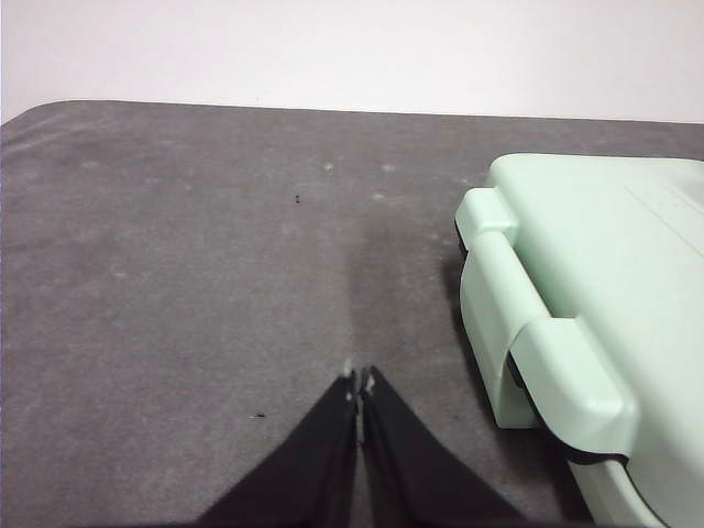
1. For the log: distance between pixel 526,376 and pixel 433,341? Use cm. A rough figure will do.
11 centimeters
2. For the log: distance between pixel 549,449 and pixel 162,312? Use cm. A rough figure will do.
24 centimeters
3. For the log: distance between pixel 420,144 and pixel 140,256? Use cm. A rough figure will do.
35 centimeters
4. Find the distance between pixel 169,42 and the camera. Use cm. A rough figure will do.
62 centimeters
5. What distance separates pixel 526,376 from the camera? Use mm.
198 millimeters
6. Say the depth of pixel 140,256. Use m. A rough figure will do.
0.37 meters
